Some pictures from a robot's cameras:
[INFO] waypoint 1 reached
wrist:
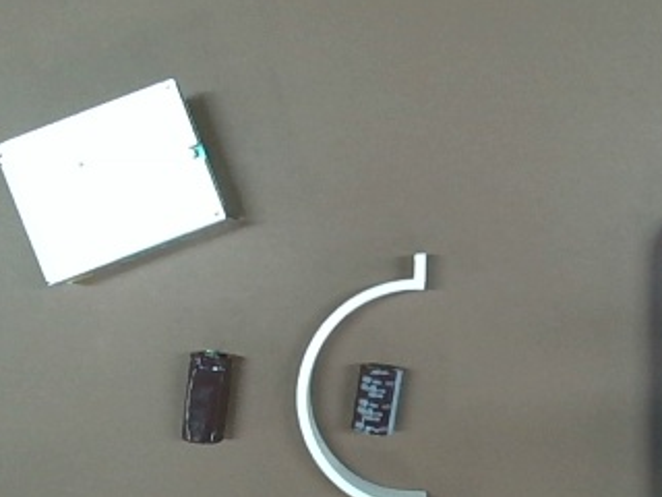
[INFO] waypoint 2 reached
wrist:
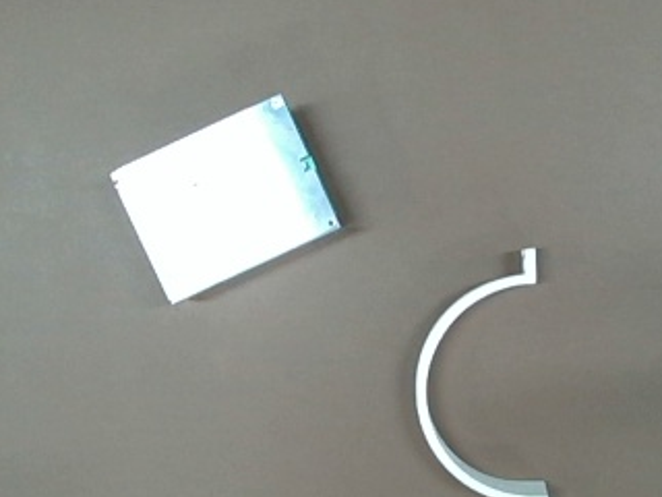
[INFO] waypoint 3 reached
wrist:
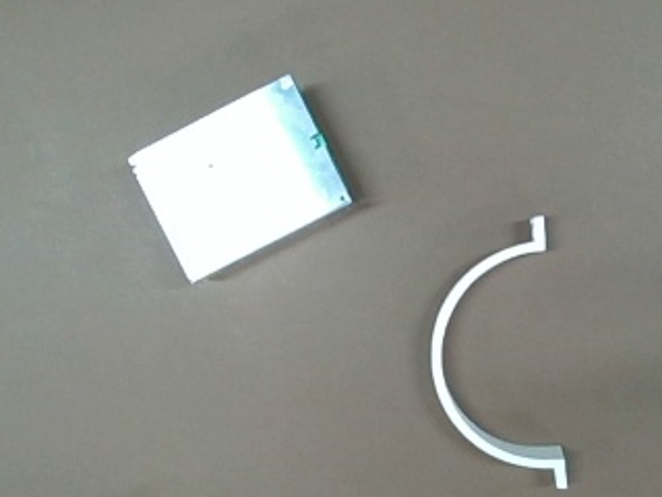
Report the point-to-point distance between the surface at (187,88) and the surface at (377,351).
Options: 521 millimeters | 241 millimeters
241 millimeters

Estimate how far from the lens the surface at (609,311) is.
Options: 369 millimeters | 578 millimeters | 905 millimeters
578 millimeters

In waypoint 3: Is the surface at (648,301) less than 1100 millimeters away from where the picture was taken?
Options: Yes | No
Yes

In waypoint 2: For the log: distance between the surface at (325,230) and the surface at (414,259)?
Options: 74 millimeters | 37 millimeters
74 millimeters

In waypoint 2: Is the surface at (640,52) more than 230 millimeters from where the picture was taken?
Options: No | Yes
Yes

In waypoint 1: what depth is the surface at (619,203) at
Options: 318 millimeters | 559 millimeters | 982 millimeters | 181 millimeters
559 millimeters

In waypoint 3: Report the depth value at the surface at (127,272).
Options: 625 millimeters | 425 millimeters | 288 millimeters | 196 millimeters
625 millimeters

